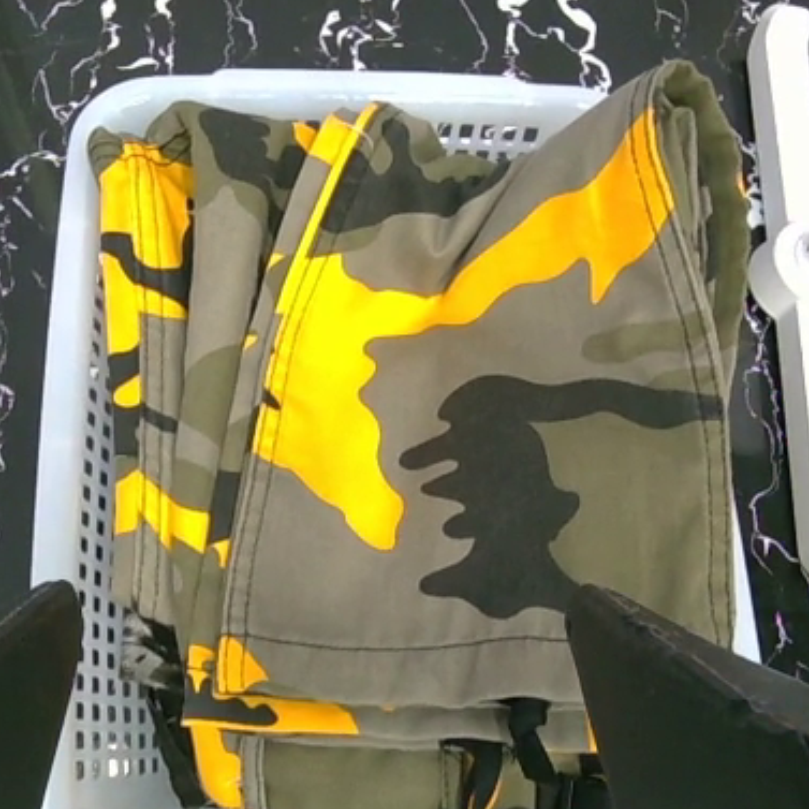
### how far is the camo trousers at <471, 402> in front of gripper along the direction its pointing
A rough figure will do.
167 millimetres

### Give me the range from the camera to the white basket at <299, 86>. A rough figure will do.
372 millimetres

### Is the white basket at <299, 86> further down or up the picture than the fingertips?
Up

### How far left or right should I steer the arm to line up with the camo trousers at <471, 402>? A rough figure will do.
Right 53 millimetres

